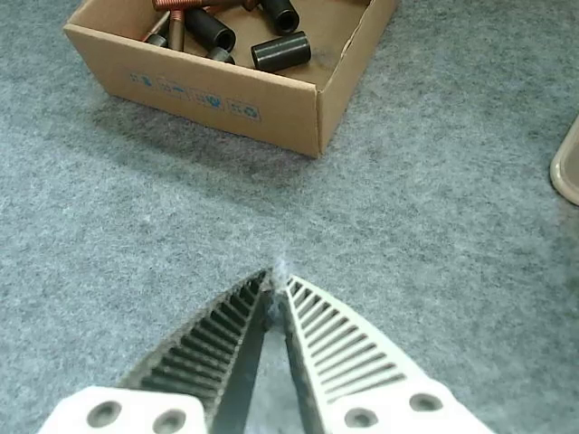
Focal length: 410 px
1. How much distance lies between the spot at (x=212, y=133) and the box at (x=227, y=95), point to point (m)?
About 0.037 m, straight-line.
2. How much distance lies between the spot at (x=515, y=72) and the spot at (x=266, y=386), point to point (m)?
About 0.233 m, straight-line.
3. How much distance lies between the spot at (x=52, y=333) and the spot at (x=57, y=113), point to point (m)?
About 0.144 m, straight-line.
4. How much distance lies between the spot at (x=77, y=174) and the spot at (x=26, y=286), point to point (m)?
About 0.068 m, straight-line.
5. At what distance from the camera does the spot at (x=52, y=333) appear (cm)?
Maybe 19.3 cm.
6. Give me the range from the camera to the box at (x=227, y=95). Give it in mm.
The depth is 215 mm.
